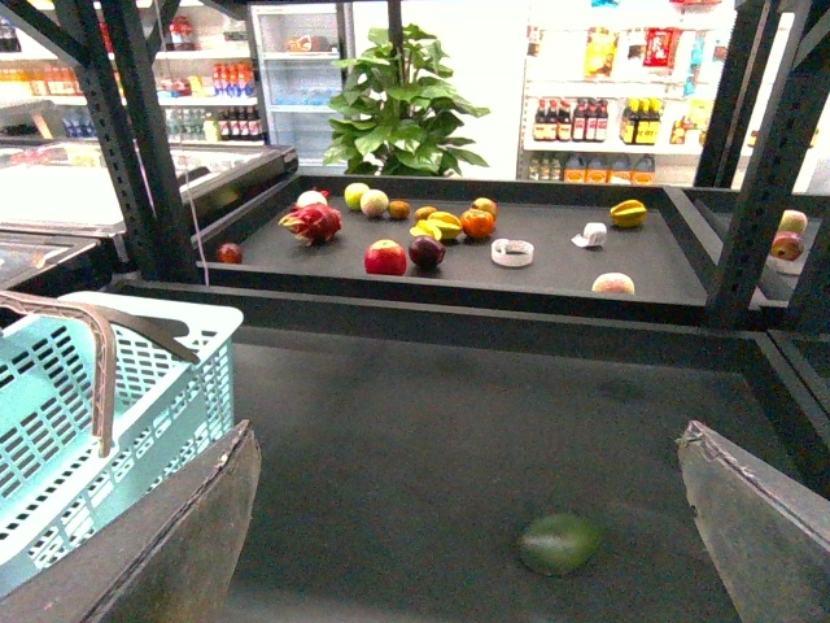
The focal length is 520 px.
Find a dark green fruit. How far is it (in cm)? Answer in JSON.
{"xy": [560, 544], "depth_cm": 51.8}
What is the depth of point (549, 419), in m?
0.732
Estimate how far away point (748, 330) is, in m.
0.859
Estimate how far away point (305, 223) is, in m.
1.246
